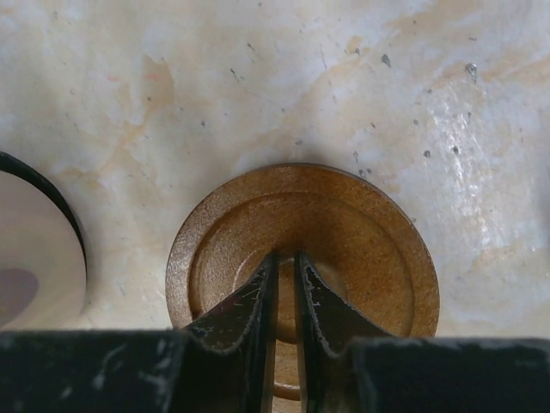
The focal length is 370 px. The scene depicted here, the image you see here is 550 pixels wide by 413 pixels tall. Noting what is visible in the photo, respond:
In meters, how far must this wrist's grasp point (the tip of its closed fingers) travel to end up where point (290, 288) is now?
0.01

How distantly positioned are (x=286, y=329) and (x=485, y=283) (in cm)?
8.2

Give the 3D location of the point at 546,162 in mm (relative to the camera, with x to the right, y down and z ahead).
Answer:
(98, -16, 127)

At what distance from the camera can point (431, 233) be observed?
0.14 m

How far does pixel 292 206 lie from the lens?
142 millimetres

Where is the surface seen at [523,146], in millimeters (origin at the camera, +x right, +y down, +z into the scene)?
(89, -21, 127)

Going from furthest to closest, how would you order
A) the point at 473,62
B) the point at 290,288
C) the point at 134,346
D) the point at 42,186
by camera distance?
the point at 42,186, the point at 290,288, the point at 473,62, the point at 134,346

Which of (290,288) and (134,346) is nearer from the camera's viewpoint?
(134,346)

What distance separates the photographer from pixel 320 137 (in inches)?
5.59

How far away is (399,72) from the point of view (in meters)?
0.13

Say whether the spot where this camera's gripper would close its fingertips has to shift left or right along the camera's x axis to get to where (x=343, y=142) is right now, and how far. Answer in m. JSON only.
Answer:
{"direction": "right", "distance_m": 0.021}

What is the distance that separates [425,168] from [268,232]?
0.212 ft

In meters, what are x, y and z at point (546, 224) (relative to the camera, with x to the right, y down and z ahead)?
(0.101, 0.007, 0.131)

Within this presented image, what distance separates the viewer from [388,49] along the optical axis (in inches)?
5.13

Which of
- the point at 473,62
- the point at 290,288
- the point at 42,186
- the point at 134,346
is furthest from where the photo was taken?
the point at 42,186

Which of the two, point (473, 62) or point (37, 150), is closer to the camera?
point (473, 62)

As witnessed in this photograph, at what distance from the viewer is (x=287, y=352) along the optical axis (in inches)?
6.15

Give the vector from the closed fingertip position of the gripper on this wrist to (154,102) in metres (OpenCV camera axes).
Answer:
(-0.054, -0.063, 0.004)

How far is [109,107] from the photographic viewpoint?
15.8cm

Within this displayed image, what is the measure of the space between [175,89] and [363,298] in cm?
11.2

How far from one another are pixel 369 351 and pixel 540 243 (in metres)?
0.13

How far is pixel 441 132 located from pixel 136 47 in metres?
0.12

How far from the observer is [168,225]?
163 millimetres

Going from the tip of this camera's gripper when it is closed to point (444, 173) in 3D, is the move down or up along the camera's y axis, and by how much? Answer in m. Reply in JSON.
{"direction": "up", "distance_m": 0.034}

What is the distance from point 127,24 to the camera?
0.487 feet

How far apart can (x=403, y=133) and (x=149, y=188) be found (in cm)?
10.6
